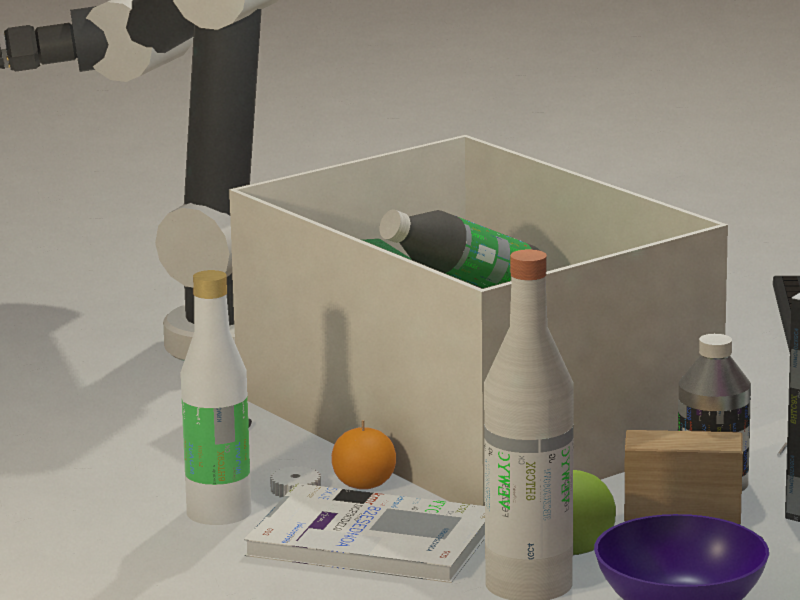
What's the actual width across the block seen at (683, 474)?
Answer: about 0.10 m
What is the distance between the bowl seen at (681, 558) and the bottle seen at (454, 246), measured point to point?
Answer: about 0.46 m
